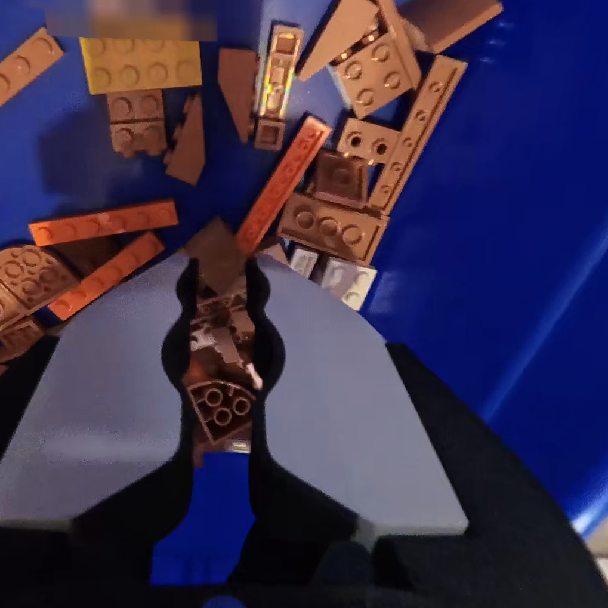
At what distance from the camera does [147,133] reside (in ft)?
0.438

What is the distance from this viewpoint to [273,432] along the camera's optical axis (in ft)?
0.253

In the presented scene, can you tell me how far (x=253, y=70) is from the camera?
130 millimetres

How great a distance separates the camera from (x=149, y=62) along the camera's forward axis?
0.126 m

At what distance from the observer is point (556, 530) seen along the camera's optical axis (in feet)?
0.234

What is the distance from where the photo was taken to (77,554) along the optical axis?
0.056 meters

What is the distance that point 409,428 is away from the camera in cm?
8.2

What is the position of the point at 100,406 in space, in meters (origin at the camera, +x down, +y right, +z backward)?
(0.017, -0.034, -0.076)

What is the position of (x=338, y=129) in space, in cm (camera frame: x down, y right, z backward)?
(-5.4, 0.9, -15.0)

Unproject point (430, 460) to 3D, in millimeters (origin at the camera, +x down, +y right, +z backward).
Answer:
(23, 18, -78)

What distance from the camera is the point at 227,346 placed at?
17.3 cm

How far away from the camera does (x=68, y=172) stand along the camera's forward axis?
5.54 inches
